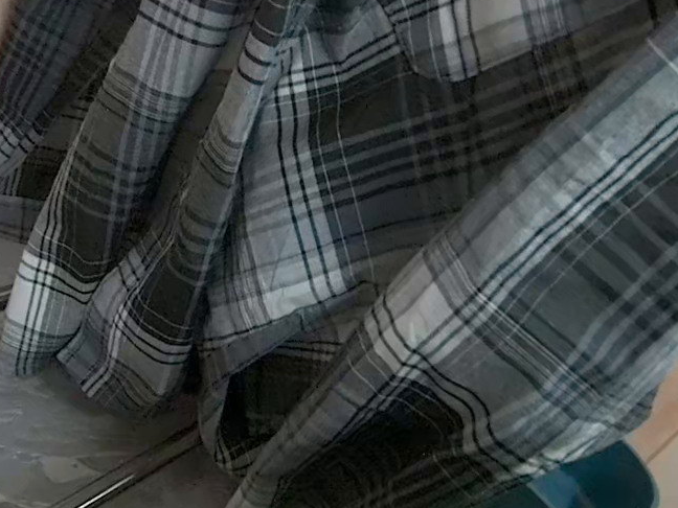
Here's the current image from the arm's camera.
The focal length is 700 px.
Q: depth check: point column 558, row 278 beyond point column 14, row 361? Yes or no?
A: No.
Q: What's the front-to-back distance from point column 635, row 132 to point column 273, row 314, relative to the camera (inches)? Tell me briefly.
A: Looks like 3.9 in.
Q: How far does point column 128, row 119 lie from the point of view of this shot (inches)? Answer in a sentence.
A: Its depth is about 13.9 in.
Q: Report the depth value at point column 343, row 145. Use inches. Tell me briefly.
A: 13.4 in or so.
Q: Need depth of point column 166, row 227 from the camera. Use inches. Tell me briefly.
A: 14.9 in or so.
